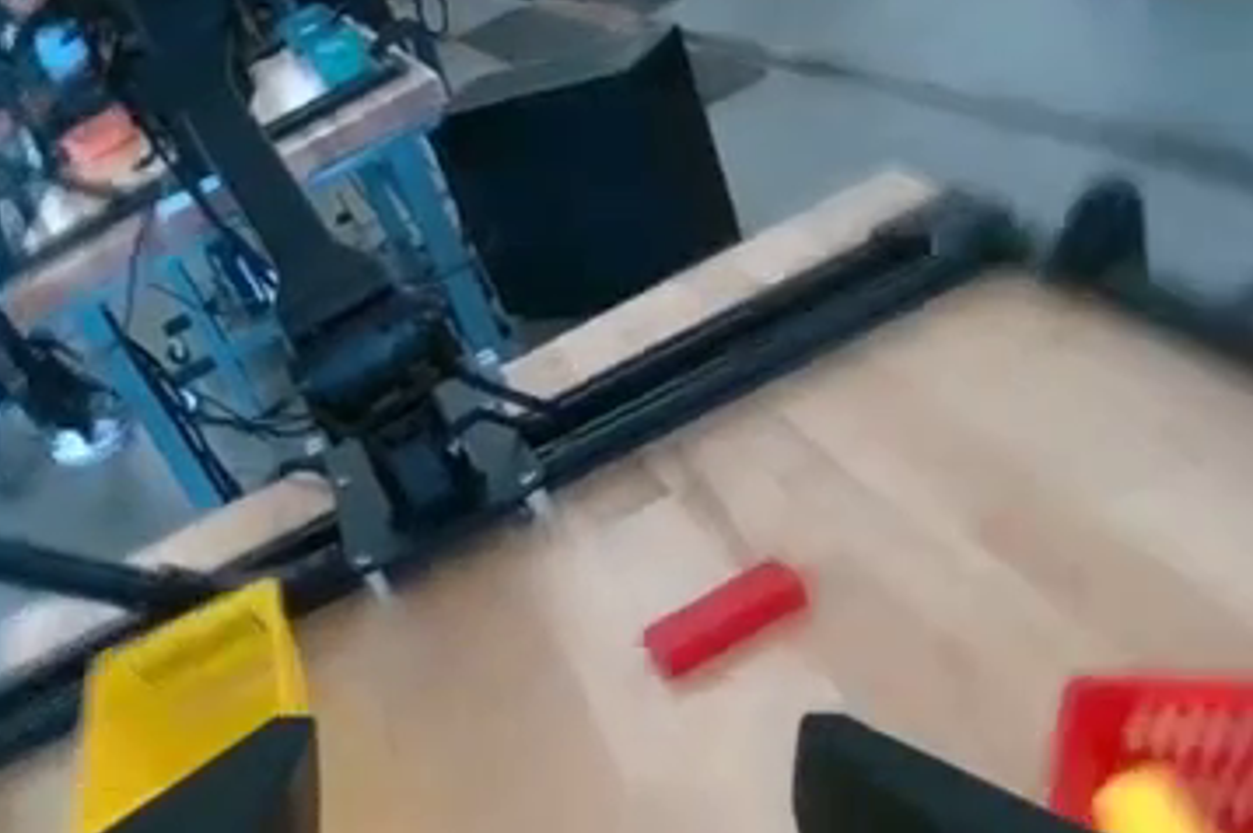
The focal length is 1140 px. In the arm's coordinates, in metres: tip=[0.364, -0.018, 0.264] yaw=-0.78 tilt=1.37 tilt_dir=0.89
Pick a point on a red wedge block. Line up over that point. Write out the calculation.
Red wedge block: pixel (761, 596)
Where the gripper would land: below the picture
Gap right in the picture: about 0.013 m
Gap up in the picture: about 0.341 m
Picture right, in the arm's axes = (cos(yaw), sin(yaw)) = (cos(-0.78), sin(-0.78)) = (0.711, -0.703)
Picture up, in the arm's axes = (-sin(yaw), cos(yaw)) = (0.703, 0.711)
Move = gap right * picture right + gap up * picture up = 0.013 * (0.711, -0.703) + 0.341 * (0.703, 0.711) = (0.249, 0.233) m
Target = tip + move = (0.364, -0.018) + (0.249, 0.233) = (0.613, 0.215) m
Length of the move = sqrt(0.249^2 + 0.233^2) = 0.341 m
Already lined up (within 0.02 m)? 0.341 >= 0.02, so no
